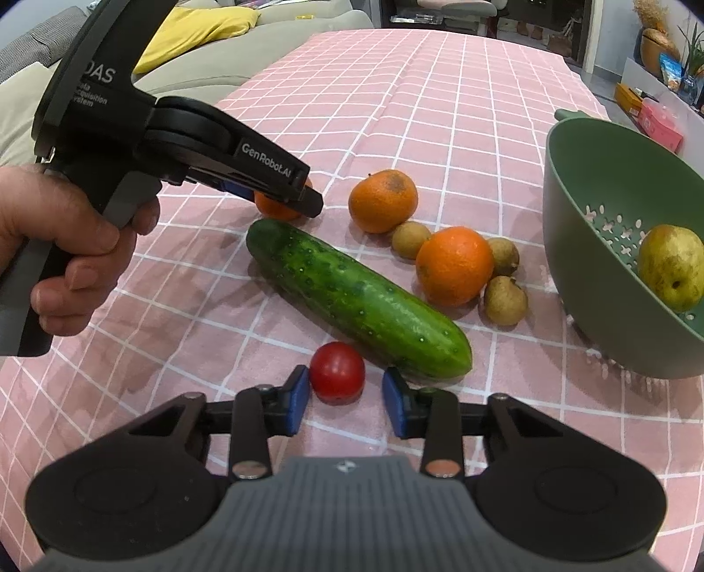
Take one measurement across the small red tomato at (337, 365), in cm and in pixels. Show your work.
Actual size ≈ 3.2 cm
Edge pixels: (337, 341), (337, 405)
Size in the image = 405 - 341 = 64 px
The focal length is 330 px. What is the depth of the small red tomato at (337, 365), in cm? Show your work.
Depth = focal length · actual size / size in the image = 330 · 3.2 / 64 = 16.5 cm
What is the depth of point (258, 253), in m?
0.199
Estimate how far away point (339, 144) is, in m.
0.303
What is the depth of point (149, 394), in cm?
17.8
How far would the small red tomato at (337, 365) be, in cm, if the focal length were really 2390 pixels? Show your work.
Depth = focal length · actual size / size in the image = 2390 · 3.2 / 64 = 119.5 cm
